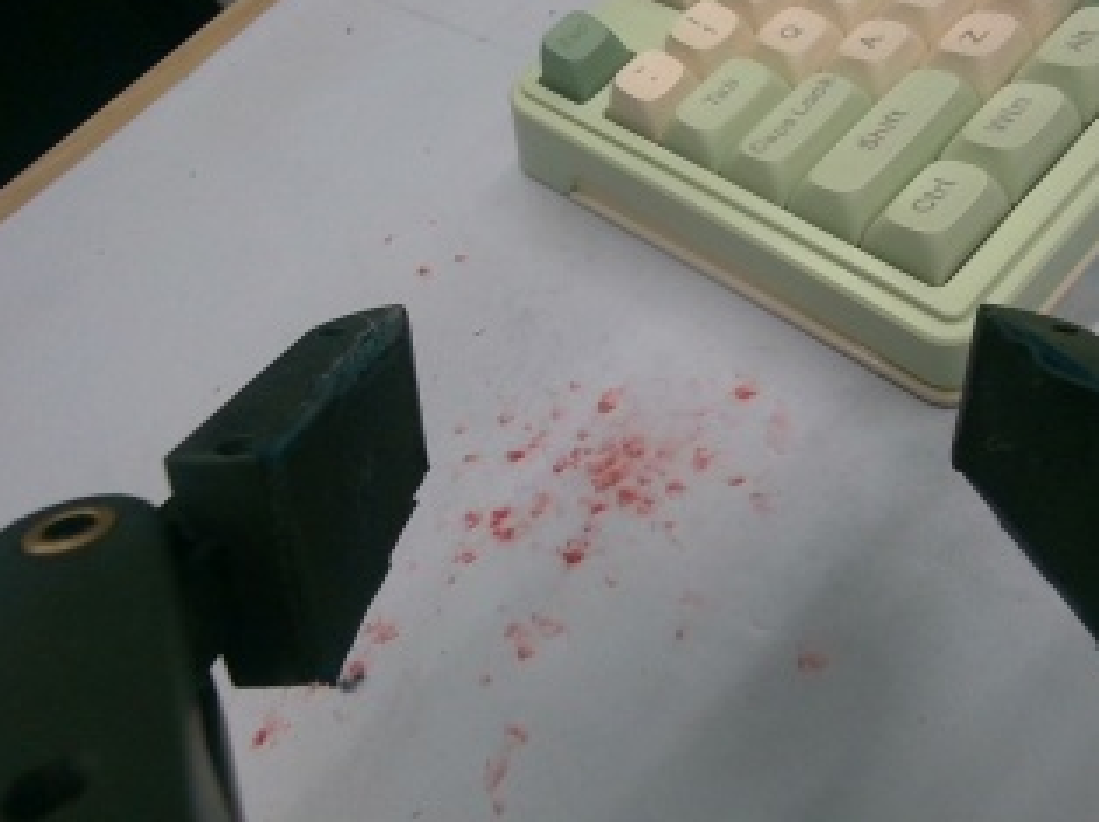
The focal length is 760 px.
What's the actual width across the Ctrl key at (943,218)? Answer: About 22 millimeters
